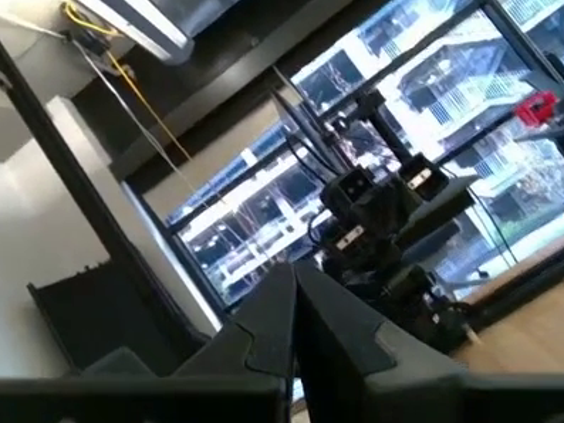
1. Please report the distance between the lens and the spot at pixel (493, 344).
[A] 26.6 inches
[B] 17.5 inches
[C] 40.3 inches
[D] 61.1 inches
A
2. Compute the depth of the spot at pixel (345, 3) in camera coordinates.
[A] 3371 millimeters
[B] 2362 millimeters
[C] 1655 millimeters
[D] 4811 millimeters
A
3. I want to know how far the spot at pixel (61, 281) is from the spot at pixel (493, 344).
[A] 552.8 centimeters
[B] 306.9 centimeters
B
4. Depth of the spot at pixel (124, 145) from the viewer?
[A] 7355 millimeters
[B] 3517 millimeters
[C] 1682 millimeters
B
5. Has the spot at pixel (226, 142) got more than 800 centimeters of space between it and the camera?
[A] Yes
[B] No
B
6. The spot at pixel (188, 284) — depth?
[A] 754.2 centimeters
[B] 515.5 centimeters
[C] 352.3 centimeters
C
